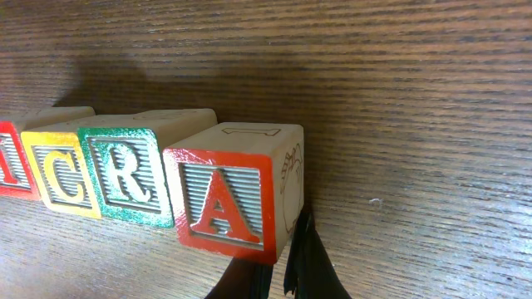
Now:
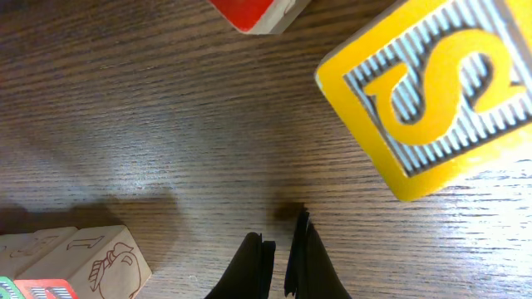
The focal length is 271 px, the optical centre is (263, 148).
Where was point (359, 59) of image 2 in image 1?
out of view
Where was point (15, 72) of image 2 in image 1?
out of view
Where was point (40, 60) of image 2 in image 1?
out of view
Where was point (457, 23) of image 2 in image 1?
out of view
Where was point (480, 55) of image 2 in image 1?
out of view
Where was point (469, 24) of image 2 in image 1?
out of view
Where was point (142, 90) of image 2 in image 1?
out of view
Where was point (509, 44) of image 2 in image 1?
out of view
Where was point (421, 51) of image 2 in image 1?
out of view
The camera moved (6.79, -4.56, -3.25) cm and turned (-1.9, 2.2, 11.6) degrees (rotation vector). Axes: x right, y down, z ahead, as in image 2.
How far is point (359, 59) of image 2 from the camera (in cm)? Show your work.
In image 1: out of view, so can't triangulate
Depth: about 4.3 cm
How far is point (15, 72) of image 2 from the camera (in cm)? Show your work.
In image 1: out of view, so can't triangulate
Depth: about 10.2 cm
